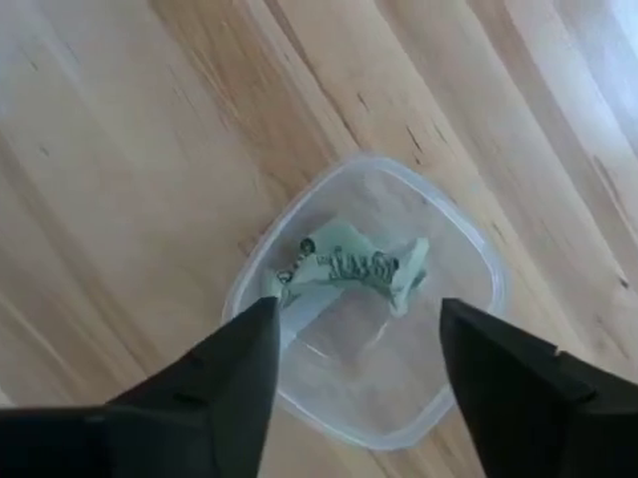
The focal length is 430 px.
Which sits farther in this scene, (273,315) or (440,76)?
(440,76)

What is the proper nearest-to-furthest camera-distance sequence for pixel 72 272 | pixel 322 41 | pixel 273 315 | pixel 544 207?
1. pixel 273 315
2. pixel 72 272
3. pixel 322 41
4. pixel 544 207

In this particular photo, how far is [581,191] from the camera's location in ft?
0.74

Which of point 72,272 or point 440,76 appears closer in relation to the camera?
point 72,272

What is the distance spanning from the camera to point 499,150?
214 millimetres

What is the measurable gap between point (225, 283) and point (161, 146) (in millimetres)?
63

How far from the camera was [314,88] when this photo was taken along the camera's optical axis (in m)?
0.19

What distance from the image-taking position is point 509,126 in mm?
216

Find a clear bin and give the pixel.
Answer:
(366, 306)

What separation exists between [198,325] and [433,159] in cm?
13.2

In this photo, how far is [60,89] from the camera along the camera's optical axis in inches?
6.74

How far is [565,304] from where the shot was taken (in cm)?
22.2

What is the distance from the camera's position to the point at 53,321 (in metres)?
0.17

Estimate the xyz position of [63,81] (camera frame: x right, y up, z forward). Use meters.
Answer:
(-0.102, 0.063, 0.172)

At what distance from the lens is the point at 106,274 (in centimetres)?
17.4

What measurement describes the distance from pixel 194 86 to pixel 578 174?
0.649 ft

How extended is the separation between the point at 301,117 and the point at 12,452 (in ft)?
0.57

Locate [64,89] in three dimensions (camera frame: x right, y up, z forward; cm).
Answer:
(-10.2, 6.0, 17.2)
